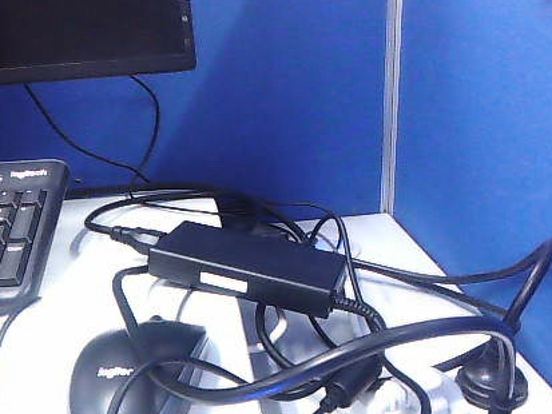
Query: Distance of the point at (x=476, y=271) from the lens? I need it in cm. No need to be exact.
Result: About 51 centimetres from the camera.
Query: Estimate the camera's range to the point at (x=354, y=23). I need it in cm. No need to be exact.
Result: I'd estimate 65 centimetres.
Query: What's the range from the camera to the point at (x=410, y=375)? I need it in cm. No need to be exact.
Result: It's roughly 31 centimetres from the lens.
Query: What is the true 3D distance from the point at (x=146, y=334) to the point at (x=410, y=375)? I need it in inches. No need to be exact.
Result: Roughly 5 inches.
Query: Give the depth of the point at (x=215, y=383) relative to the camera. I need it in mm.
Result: It's 286 millimetres away.
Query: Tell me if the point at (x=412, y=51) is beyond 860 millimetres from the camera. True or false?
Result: False.
